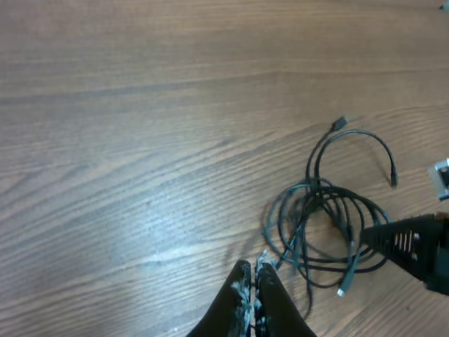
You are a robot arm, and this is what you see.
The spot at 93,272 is 0.00 m above the table.
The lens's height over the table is 0.37 m.
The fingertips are 0.28 m off the table.
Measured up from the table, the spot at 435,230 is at 0.17 m.
